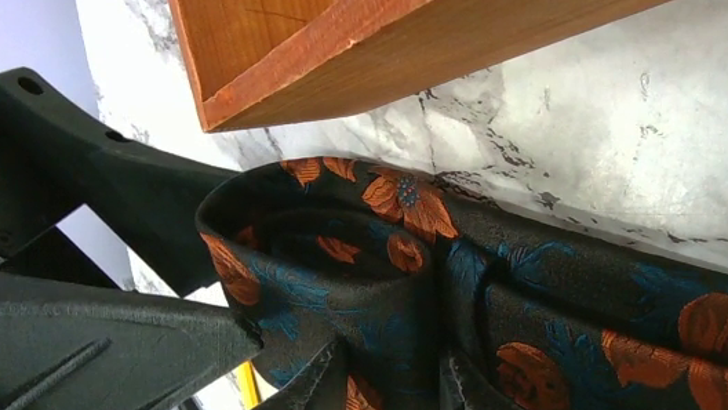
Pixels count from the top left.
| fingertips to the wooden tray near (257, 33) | 9.3 centimeters |
